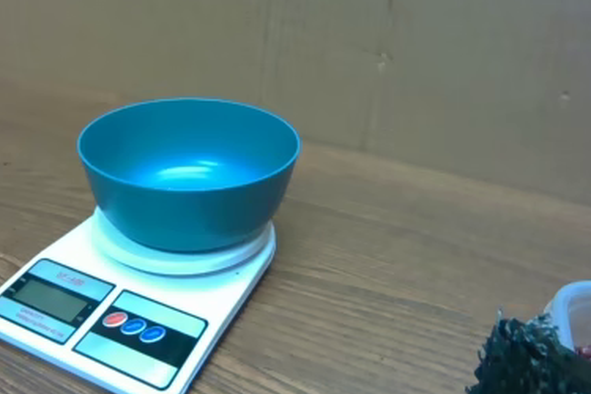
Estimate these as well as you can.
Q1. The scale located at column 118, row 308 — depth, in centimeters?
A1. 33.8 centimeters

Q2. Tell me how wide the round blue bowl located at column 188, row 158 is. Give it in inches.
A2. 5.4 inches

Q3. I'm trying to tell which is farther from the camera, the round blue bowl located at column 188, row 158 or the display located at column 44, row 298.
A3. the round blue bowl

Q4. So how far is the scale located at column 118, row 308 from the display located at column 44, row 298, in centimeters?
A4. 5.2 centimeters

